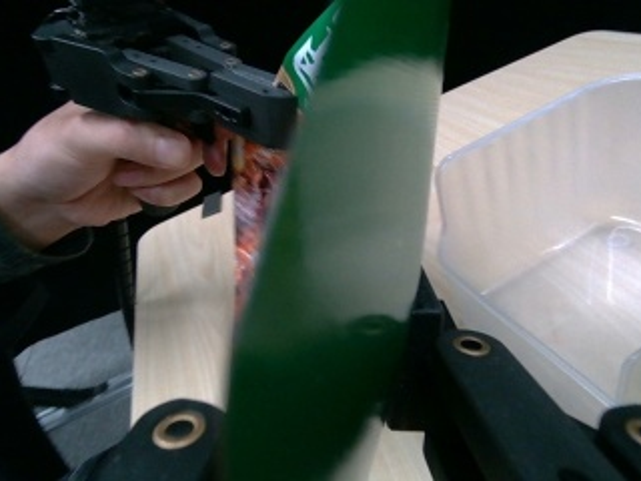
How much is the distance from the surface at (153, 181) to the surface at (601, 143)?
1. 25.4 centimetres
2. 11.6 centimetres
3. 2.4 centimetres
4. 5.3 centimetres
1.
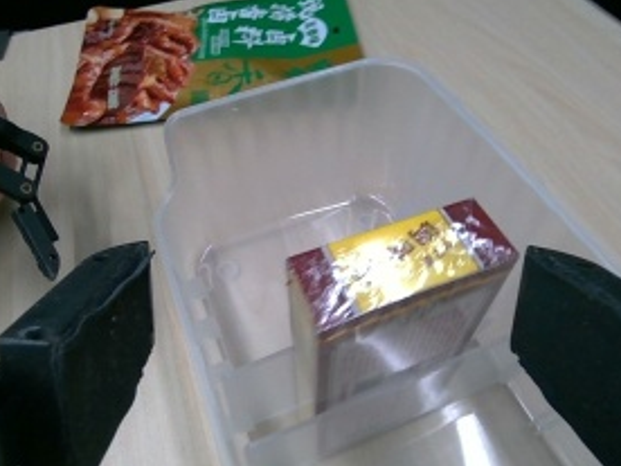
How much is the distance from the box located at (399, 269) to the surface at (316, 115)?
1. 14.2 centimetres
2. 20.7 centimetres
1.
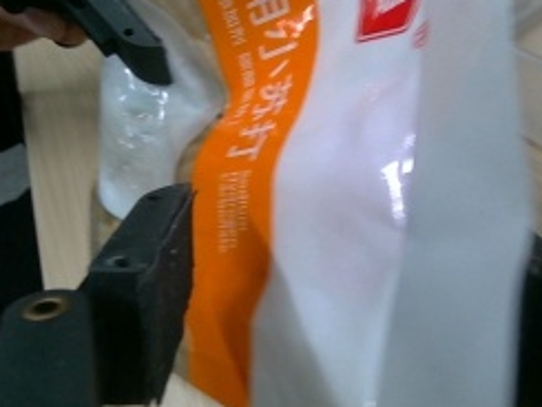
How much is the distance from the surface at (124, 12) to the surface at (51, 85)?
1. 6.1 centimetres
2. 11.9 centimetres
3. 23.2 centimetres
4. 45.4 centimetres
3.
